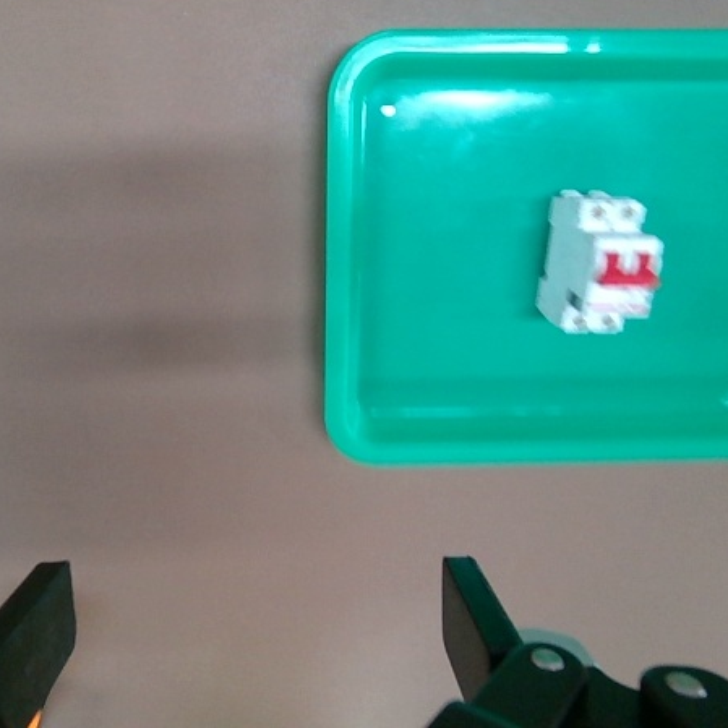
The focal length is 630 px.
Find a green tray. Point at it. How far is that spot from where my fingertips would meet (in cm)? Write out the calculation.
Where the fingertips would meet: at (257, 569), depth ~ 16.4 cm
Green tray: at (459, 128), depth ~ 37.4 cm
Forward = object depth - fingertip depth = 37.4 - 16.4 = 21.0 cm
Right of the fingertips ~ 10.7 cm
Down from the fingertips ~ -18.7 cm
Straight-line distance = sqrt(forward**2 + right**2 + down**2) = sqrt(21.0**2 + 10.7**2 + (-18.7)**2) = 30.1 cm
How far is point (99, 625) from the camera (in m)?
0.492
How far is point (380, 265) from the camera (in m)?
0.401
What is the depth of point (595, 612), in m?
0.497
